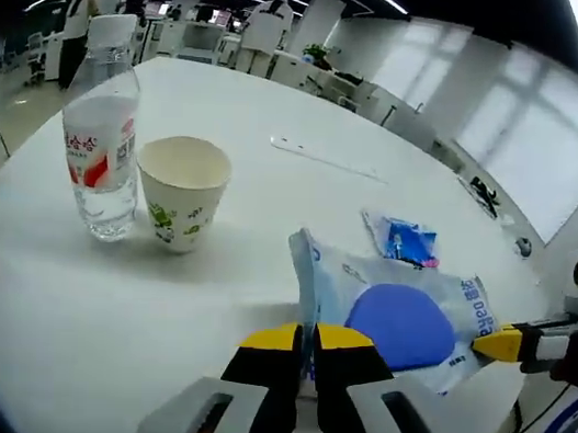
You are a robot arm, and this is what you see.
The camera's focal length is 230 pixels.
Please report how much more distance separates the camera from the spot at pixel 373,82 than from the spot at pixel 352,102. 33.0 inches.
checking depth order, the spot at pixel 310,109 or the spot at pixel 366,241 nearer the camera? The spot at pixel 366,241.
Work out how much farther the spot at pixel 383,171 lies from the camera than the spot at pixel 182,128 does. 8.3 inches.
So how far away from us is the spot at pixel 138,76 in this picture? 17.4 inches.
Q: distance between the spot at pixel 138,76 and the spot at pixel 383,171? 27.6 inches.
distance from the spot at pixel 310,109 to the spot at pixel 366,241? 21.5 inches.
